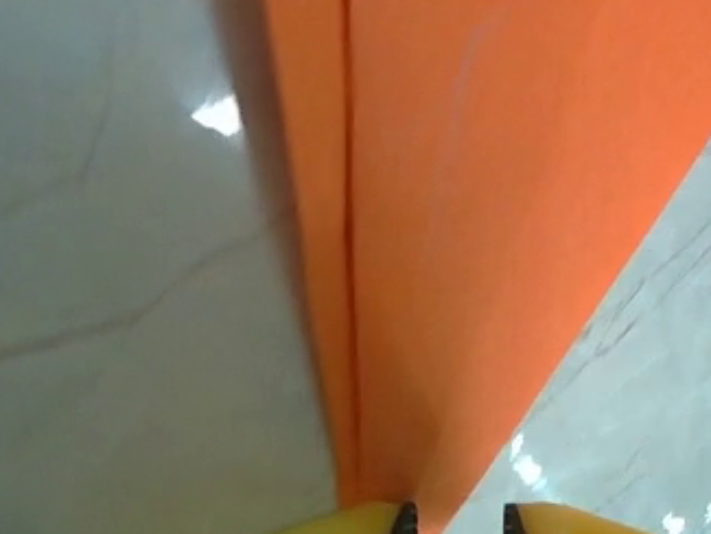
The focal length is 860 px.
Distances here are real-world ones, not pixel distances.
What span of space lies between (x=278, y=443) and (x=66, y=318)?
0.025 m

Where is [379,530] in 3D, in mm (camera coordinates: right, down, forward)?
(2, 24, 82)

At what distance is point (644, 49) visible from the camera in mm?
81

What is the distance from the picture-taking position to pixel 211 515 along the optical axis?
0.077 m

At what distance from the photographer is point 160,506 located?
0.240 ft

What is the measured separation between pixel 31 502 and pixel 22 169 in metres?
0.026

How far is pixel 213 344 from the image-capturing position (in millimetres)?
68

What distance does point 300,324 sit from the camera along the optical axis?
7.3cm

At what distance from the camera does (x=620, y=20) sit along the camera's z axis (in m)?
0.077

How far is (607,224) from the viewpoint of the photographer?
92 mm

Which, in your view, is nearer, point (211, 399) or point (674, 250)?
point (211, 399)

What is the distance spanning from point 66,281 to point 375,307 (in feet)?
0.090

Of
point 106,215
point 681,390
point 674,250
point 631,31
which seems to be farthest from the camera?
point 681,390

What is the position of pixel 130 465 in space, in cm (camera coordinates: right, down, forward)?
(-1.7, 1.5, 6.9)

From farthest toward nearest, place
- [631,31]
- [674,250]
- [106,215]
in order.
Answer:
1. [674,250]
2. [631,31]
3. [106,215]

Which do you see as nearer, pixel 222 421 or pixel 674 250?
pixel 222 421

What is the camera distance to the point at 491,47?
2.75 inches

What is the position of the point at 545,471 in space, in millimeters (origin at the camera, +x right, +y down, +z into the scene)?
(25, 27, 111)

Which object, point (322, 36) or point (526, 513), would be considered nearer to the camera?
point (322, 36)

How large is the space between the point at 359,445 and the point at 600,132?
0.039 metres

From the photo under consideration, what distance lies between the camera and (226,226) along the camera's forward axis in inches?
2.49
